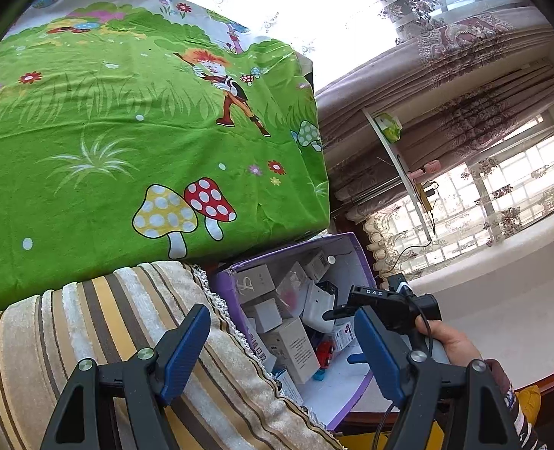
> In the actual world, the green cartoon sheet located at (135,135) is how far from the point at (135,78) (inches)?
approximately 4.6 inches
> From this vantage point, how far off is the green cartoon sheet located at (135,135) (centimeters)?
approximately 20.1 centimeters
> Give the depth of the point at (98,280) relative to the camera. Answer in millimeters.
approximately 121 millimeters
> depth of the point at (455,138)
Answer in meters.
approximately 1.106 meters
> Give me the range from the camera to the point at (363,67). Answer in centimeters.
approximately 78.7 centimeters
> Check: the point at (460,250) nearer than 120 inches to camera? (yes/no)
yes
